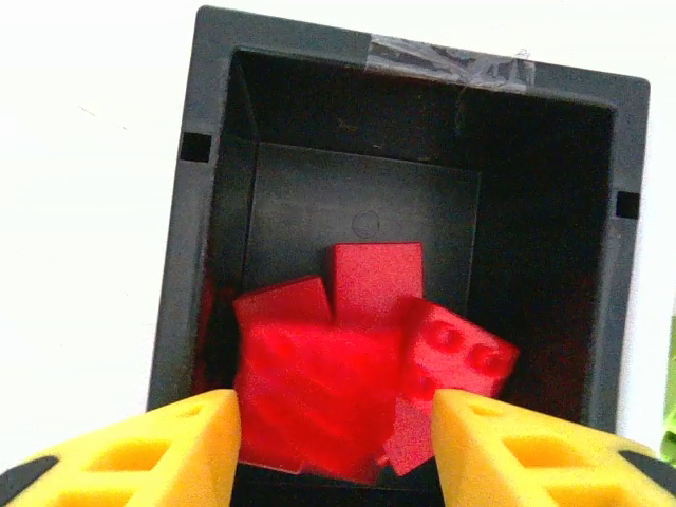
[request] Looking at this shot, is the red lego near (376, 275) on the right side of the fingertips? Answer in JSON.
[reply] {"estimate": true}
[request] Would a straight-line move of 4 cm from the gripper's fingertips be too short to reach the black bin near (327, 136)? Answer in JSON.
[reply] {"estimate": true}
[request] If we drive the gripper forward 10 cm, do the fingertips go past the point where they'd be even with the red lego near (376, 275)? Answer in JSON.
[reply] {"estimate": true}
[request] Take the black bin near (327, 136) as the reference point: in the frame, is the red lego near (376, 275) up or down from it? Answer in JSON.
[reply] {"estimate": "down"}
